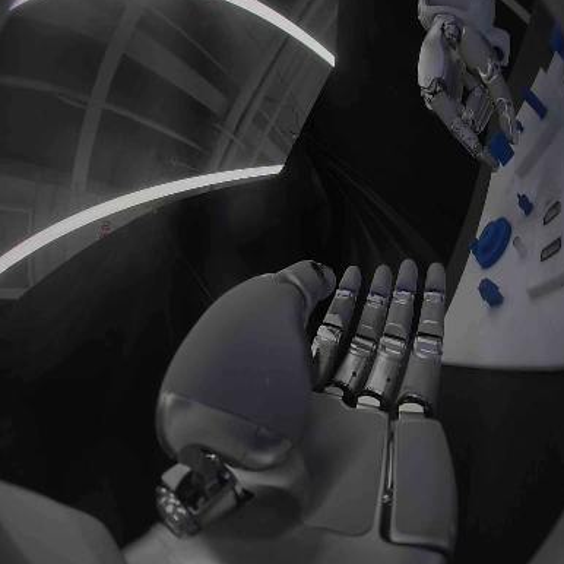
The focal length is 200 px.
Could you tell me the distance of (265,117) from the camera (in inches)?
105.89

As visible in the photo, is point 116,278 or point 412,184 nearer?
point 116,278

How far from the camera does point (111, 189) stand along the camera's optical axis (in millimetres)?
1795

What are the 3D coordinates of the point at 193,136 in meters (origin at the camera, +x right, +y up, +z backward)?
(-1.128, 1.469, -2.147)

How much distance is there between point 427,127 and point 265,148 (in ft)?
8.594

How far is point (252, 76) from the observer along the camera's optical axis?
2.108m

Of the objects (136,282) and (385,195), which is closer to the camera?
(136,282)

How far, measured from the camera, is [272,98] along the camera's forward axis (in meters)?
2.552

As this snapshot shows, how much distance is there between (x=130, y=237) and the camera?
0.735 metres

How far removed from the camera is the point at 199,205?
100.2 centimetres

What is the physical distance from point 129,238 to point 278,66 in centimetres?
282.5

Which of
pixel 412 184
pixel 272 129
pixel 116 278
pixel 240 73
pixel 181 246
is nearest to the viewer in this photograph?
pixel 116 278

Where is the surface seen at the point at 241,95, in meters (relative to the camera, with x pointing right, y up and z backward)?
(-0.544, 1.983, -2.200)

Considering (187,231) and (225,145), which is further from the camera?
(225,145)

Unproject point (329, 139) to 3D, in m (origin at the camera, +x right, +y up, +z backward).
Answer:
(0.387, 0.932, -1.457)

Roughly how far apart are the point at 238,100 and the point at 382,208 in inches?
87.30

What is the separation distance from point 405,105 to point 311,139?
796 mm

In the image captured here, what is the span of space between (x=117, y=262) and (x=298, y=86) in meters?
3.366

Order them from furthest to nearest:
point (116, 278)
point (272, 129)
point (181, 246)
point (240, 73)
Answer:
point (272, 129)
point (240, 73)
point (181, 246)
point (116, 278)

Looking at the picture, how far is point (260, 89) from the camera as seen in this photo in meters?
2.321

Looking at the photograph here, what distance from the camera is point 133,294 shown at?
613 mm

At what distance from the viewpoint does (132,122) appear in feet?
4.987

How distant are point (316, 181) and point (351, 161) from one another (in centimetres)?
30.9
